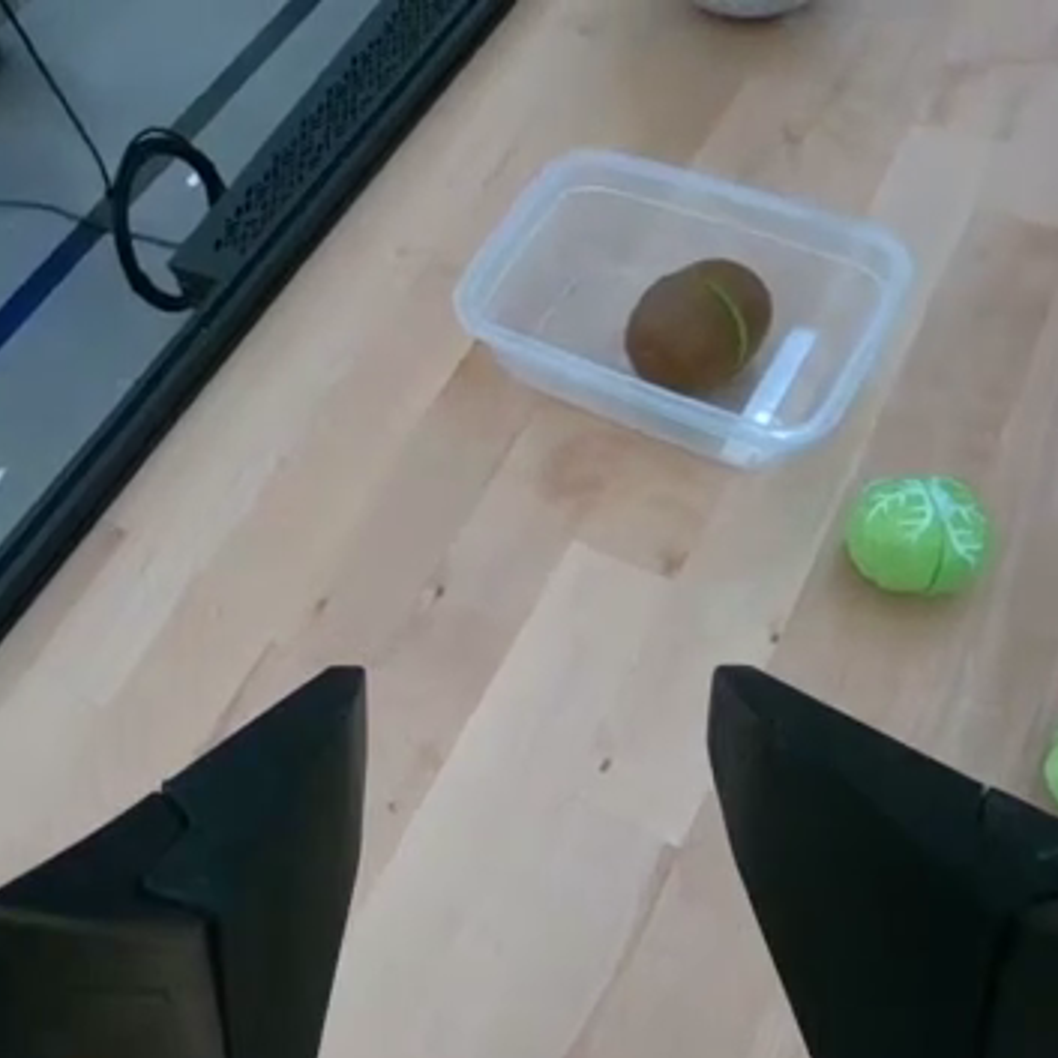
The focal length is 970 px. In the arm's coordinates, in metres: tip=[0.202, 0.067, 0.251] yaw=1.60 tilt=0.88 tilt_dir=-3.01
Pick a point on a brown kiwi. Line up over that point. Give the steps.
Brown kiwi: pixel (696, 322)
Where the gripper would land: (581, 981)
Error right in the image ≈ 0.063 m
Error up in the image ≈ 0.245 m
Image right, in the arm's axes = (cos(yaw), sin(yaw)) = (cos(1.60), sin(1.60)) = (-0.029, 1.000)
Image up, in the arm's axes = (-sin(yaw), cos(yaw)) = (-1.000, -0.029)
Move = error right × image right + error up × image up = 0.063 × (-0.029, 1.000) + 0.245 × (-1.000, -0.029) = (-0.247, 0.056) m
New position = tip + move = (0.202, 0.067) + (-0.247, 0.056) = (-0.045, 0.123) m
Length of the move = √((-0.247)² + 0.056²) = 0.253 m
Already lined up (within 0.02 m)? 0.253 ≥ 0.02, so no
